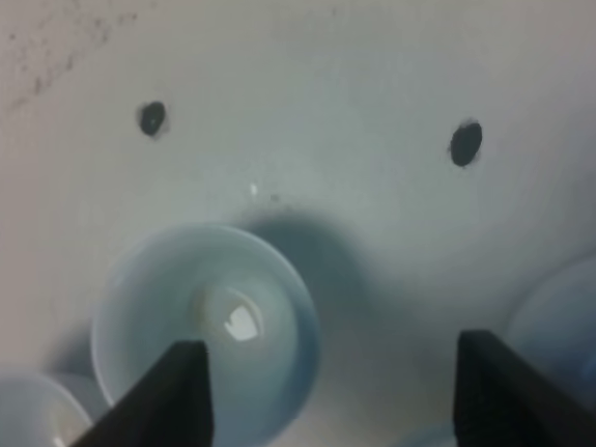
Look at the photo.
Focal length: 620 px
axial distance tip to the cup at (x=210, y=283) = 2.3 in
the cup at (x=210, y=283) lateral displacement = Left 1.2 in
